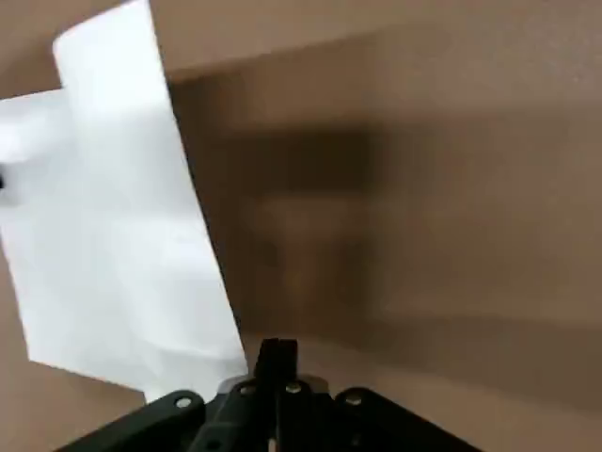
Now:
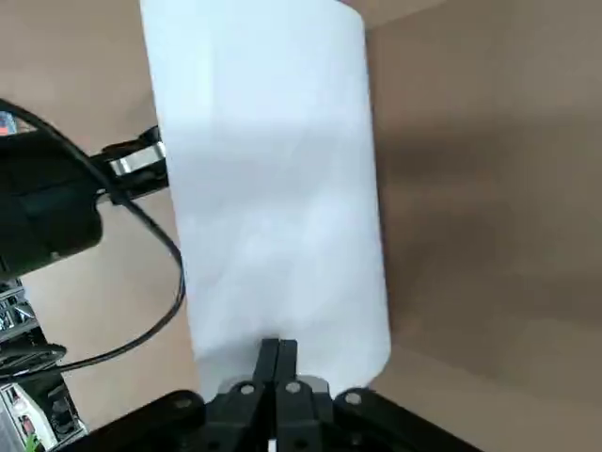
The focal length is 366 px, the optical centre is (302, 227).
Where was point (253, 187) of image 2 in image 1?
out of view
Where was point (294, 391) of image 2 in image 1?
on the gripper
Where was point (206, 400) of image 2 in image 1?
on the gripper
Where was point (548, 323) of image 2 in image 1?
hidden
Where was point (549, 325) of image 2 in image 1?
hidden
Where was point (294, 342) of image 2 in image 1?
on the gripper
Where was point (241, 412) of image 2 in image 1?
on the gripper
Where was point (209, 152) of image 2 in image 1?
out of view
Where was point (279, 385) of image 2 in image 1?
on the gripper
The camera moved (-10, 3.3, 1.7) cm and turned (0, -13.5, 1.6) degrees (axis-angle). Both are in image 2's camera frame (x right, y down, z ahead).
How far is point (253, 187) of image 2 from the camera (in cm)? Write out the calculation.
Match in image 1: out of view, so can't triangulate
Estimated depth ≈ 14.7 cm
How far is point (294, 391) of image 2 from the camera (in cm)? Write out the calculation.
Match in image 1: it moves with the camera, so can't triangulate
Estimated depth ≈ 10.6 cm
